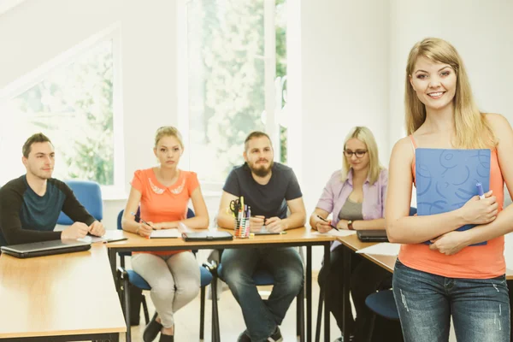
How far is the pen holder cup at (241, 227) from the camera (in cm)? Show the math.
Endpoints: (242, 217), (242, 238)
Actual span ≈ 11.8 cm
Span in pixels = 238 - 217 = 21 px
Focal length ≈ 620 px
Depth = focal length × actual span / span in pixels = 620 × 11.8 / 21 = 348.4 cm
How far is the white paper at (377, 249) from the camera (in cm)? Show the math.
Endpoints: (357, 250), (398, 253)
Actual span ≈ 20.3 cm
Span in pixels = √((398 - 357)² + (253 - 250)²) = 41 px
Depth = focal length × actual span / span in pixels = 620 × 20.3 / 41 = 307.0 cm
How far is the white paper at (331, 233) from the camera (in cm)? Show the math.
Endpoints: (313, 231), (355, 234)
Actual span ≈ 25.0 cm
Span in pixels = √((355 - 313)² + (234 - 231)²) = 42 px
Depth = focal length × actual span / span in pixels = 620 × 25.0 / 42 = 369.0 cm
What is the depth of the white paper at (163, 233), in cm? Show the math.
Endpoints: (150, 234), (181, 233)
Actual span ≈ 17.8 cm
Span in pixels = √((181 - 150)² + (234 - 233)²) = 31 px
Depth = focal length × actual span / span in pixels = 620 × 17.8 / 31 = 356.0 cm
